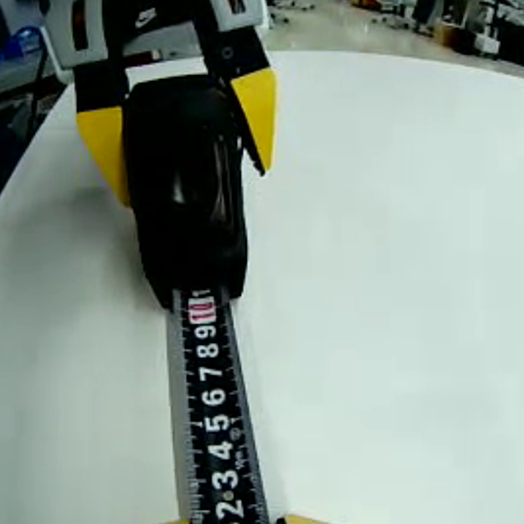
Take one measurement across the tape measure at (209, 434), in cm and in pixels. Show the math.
Real size ≈ 2.4 cm
Edge pixels: (177, 441), (250, 427)
Size in the image = sqrt((250 - 177)^2 + (441 - 427)^2) = 74 px
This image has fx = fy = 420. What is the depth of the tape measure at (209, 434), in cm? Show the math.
Depth = focal length * real size / size in the image = 420 * 2.4 / 74 = 13.6 cm
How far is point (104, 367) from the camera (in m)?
0.168
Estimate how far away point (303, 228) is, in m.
0.218
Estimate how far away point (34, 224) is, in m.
0.237
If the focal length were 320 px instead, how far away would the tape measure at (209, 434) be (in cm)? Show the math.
Depth = focal length * real size / size in the image = 320 * 2.4 / 74 = 10.4 cm
